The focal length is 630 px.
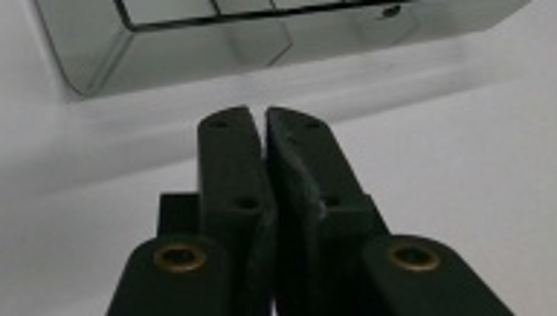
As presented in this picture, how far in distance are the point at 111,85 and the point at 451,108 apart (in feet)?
0.48

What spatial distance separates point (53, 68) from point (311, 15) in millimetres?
73

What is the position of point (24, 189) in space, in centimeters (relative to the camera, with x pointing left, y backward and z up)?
(6.5, -15.5, -0.8)

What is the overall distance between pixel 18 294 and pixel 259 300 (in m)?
0.09

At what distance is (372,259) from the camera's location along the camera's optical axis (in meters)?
0.08

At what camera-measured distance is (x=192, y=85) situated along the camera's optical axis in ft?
0.64

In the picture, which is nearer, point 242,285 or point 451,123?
point 242,285

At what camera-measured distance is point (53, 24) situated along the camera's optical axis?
16.9 cm

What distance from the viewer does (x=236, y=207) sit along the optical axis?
8.3 centimetres

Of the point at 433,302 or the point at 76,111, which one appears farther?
the point at 76,111

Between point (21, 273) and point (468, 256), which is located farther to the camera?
point (468, 256)

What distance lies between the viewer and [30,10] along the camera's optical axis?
0.578ft

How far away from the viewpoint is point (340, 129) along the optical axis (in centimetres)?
22.1

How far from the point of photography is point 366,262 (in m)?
0.07

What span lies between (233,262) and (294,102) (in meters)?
0.14

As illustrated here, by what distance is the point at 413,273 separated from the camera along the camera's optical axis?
0.239 ft

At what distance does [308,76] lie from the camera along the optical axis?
22.3 centimetres

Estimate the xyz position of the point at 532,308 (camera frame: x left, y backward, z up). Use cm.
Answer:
(-9.0, -23.6, -5.4)

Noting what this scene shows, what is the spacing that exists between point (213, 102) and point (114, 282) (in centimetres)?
6.6

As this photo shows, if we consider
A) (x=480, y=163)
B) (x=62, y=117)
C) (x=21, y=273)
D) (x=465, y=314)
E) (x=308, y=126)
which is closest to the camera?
(x=465, y=314)

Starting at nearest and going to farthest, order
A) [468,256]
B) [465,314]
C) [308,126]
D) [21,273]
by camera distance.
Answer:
[465,314], [308,126], [21,273], [468,256]

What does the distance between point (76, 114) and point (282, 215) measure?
0.316 ft

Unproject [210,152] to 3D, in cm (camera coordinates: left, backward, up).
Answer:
(1.1, -9.7, 0.1)
